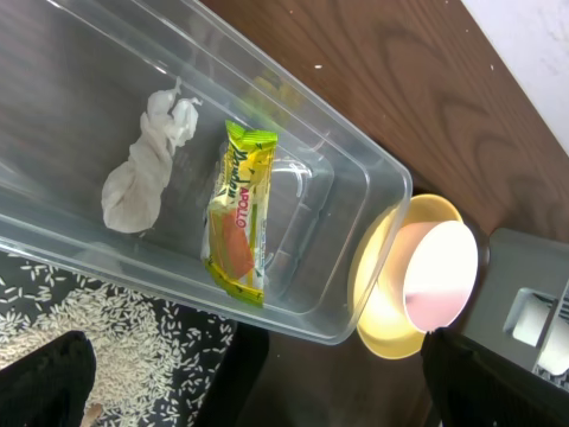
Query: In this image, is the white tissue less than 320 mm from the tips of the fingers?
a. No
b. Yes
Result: b
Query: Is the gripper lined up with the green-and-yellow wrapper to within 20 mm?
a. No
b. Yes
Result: a
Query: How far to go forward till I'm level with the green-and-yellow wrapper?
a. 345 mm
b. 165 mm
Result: b
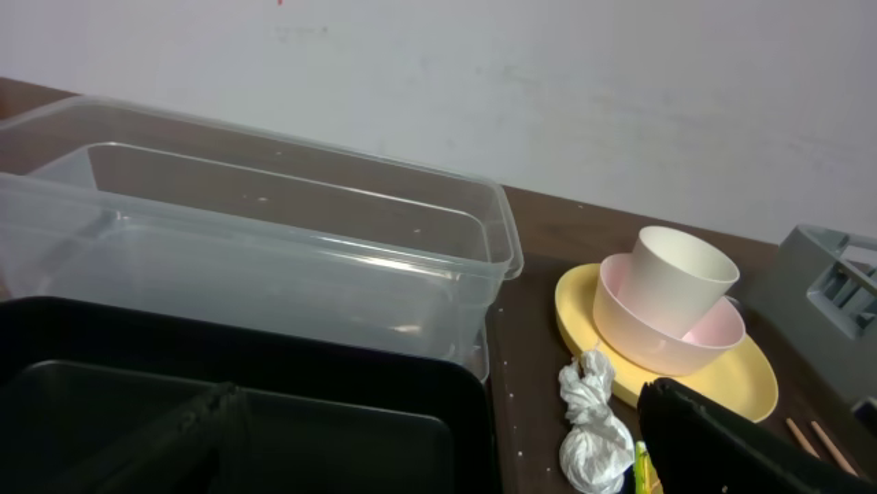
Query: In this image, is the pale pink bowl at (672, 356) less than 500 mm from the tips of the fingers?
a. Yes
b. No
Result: a
